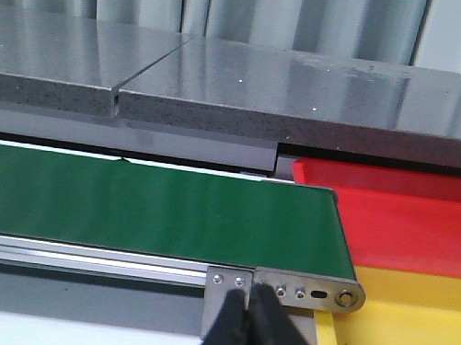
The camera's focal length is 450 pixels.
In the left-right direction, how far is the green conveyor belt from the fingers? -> 0.197 m left
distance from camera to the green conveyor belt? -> 0.377 m
